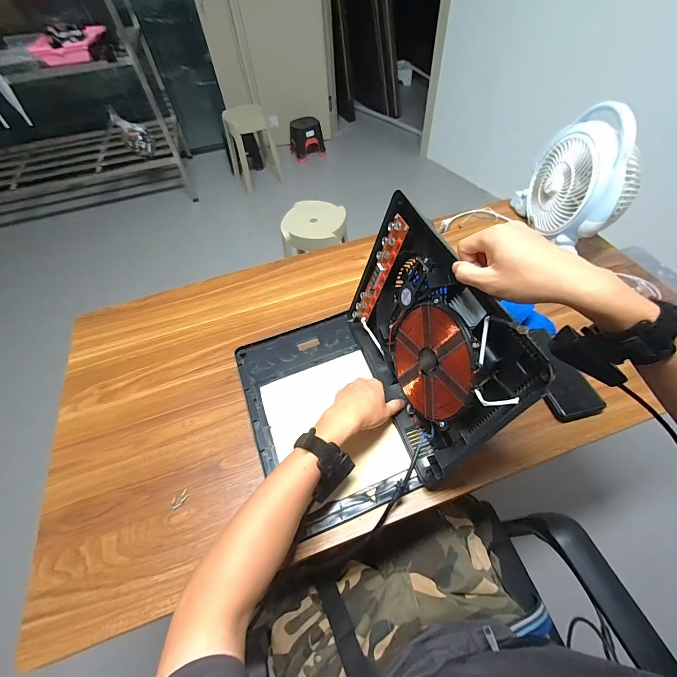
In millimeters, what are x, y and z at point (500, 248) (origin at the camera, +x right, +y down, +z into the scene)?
(158, -88, 322)

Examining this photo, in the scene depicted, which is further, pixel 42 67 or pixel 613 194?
pixel 42 67

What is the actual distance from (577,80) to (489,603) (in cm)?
178.9

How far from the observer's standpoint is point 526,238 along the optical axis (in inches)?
12.59

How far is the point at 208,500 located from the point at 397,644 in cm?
36.8

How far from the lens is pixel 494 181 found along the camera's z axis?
208.4 centimetres

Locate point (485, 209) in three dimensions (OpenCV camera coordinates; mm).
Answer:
(388, -339, 868)

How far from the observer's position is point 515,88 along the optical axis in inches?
65.01

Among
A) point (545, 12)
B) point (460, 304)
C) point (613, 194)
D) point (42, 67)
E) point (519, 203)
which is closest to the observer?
point (460, 304)

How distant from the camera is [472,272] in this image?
0.343 m

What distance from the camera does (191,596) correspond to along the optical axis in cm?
29.3

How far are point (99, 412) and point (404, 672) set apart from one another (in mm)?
612

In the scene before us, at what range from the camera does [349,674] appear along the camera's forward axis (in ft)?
1.505

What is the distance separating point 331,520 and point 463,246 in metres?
0.399

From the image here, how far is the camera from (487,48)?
1815 millimetres

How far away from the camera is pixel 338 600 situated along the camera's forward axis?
0.548m

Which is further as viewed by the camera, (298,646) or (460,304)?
(298,646)

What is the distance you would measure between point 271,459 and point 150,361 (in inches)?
12.94

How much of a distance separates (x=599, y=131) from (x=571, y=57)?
1.064m

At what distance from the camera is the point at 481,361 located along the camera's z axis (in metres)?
0.374

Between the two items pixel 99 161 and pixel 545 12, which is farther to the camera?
pixel 99 161

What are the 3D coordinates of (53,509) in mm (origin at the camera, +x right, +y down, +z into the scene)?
(-429, 258, 495)

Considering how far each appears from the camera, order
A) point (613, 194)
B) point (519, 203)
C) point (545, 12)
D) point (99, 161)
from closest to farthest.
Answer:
1. point (613, 194)
2. point (519, 203)
3. point (545, 12)
4. point (99, 161)
